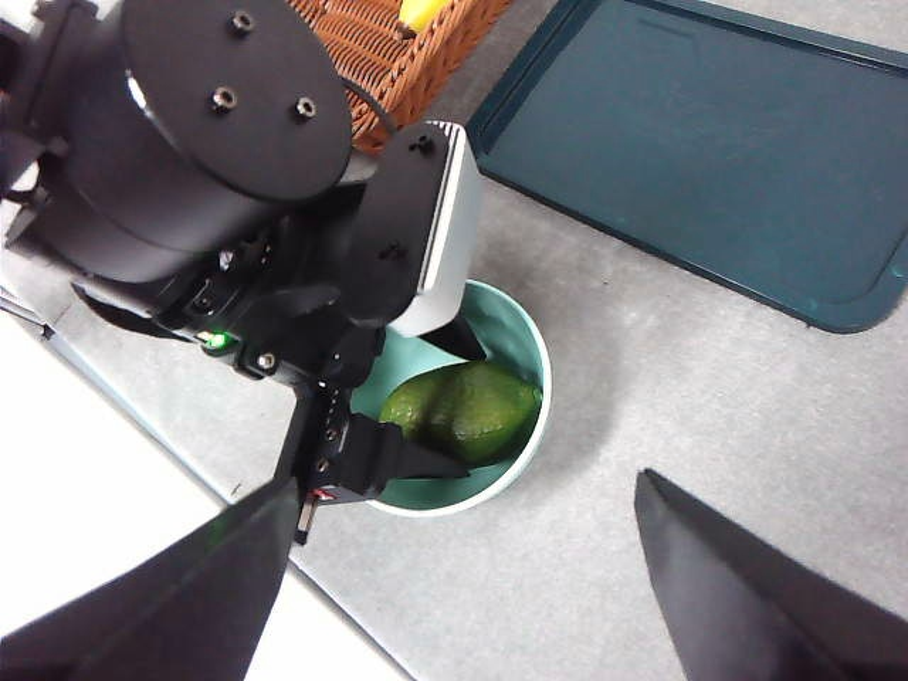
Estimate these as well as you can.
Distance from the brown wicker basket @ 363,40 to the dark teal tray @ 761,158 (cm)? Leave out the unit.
29.8
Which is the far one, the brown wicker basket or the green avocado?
brown wicker basket
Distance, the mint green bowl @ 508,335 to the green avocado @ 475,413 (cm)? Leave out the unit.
5.2
